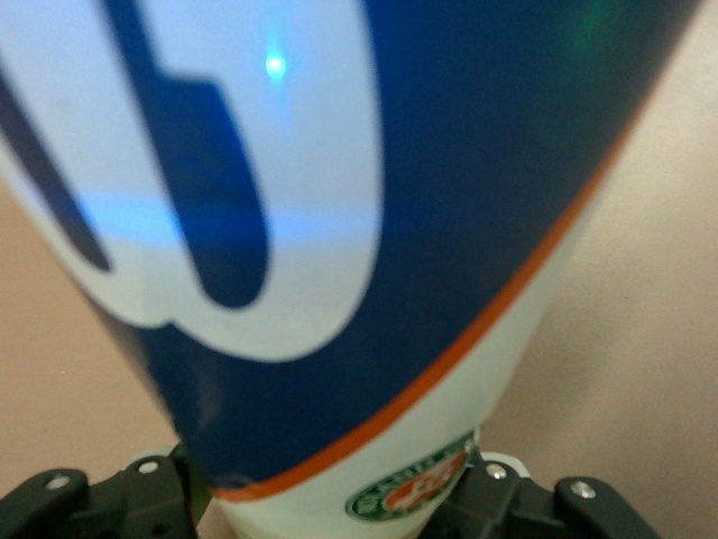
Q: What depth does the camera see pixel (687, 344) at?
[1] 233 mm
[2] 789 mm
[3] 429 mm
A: [1] 233 mm
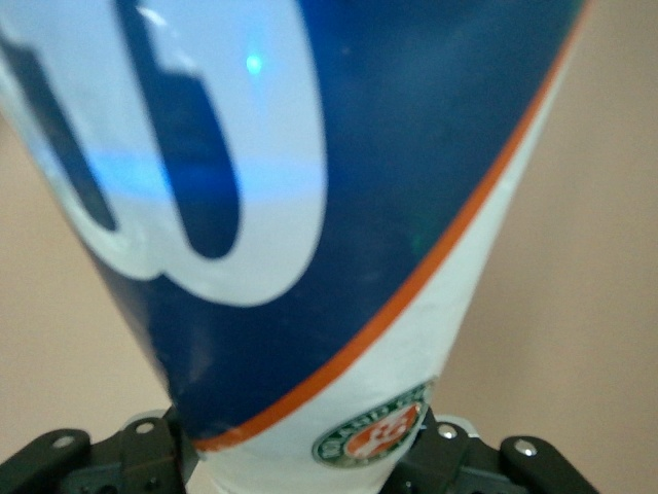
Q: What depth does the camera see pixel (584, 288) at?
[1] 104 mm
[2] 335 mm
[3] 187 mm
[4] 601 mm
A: [2] 335 mm
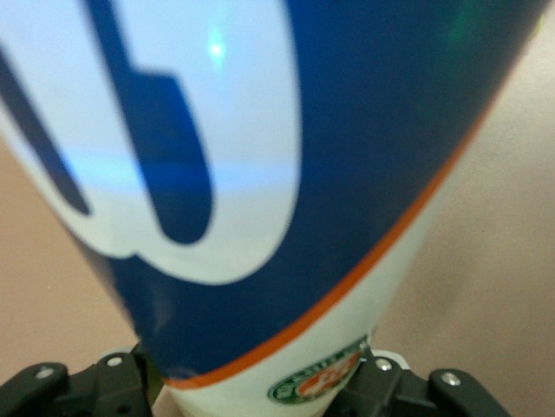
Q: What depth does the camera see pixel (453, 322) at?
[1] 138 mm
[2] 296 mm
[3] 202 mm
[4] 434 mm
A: [3] 202 mm
